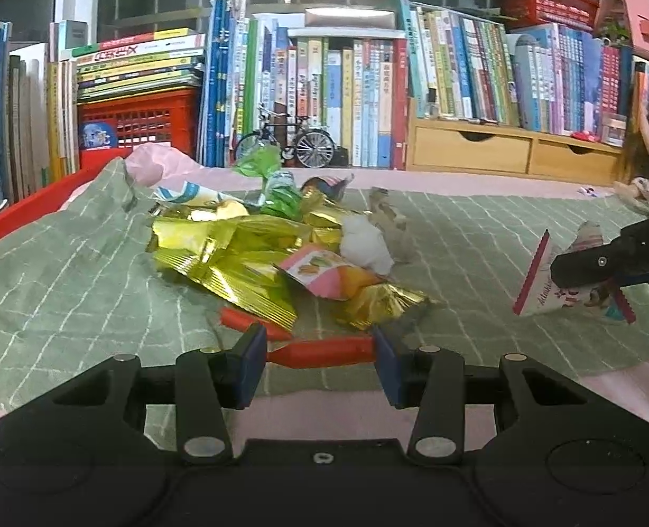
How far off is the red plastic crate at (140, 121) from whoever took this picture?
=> 0.572 meters
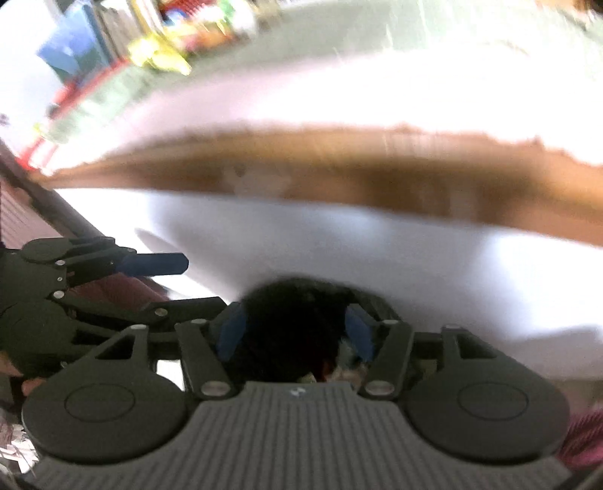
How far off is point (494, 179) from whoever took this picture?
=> 0.091 meters
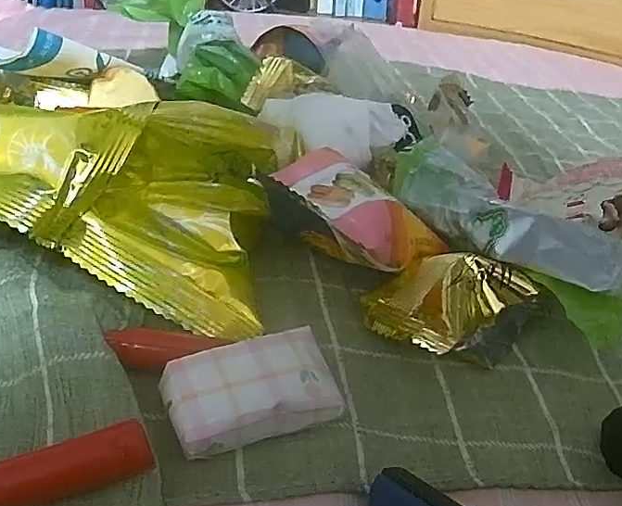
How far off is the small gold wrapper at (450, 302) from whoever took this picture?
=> 0.200 meters
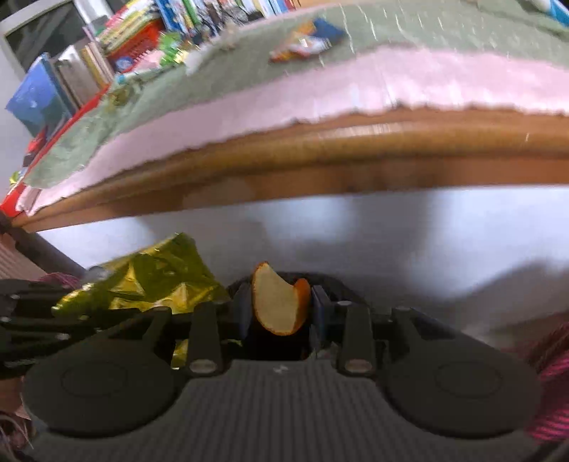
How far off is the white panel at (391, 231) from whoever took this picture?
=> 0.240 meters
